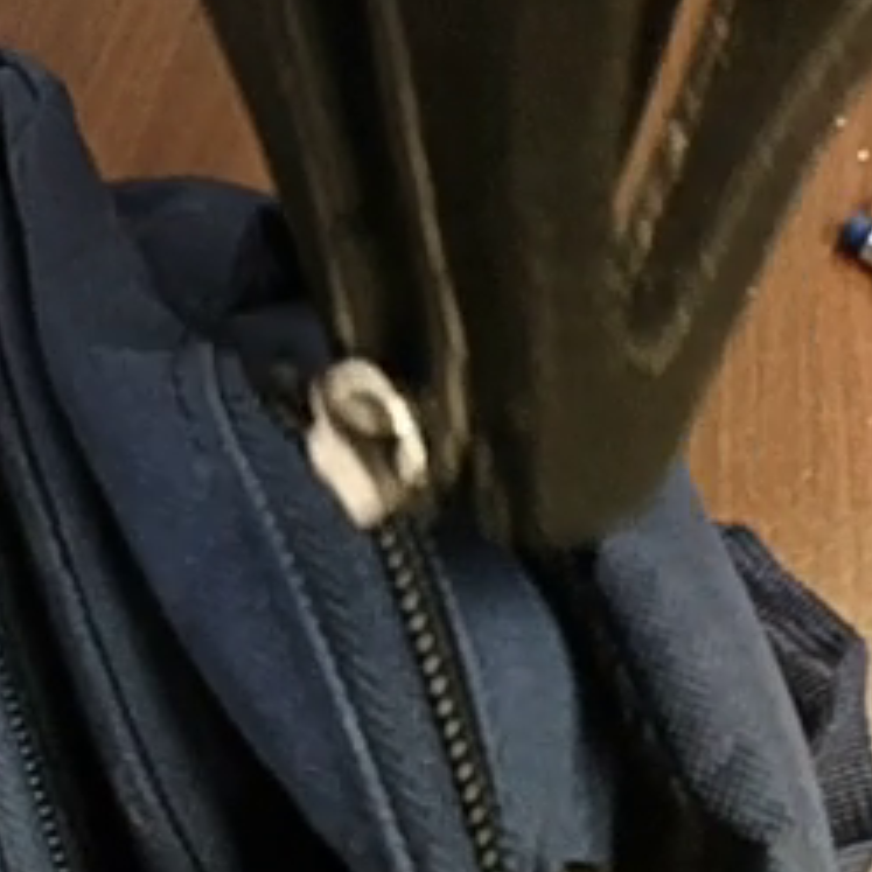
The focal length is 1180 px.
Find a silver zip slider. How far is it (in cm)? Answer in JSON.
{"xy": [369, 439], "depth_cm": 8.7}
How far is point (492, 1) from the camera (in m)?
0.066
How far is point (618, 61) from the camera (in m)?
0.073
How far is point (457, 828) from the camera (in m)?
0.079
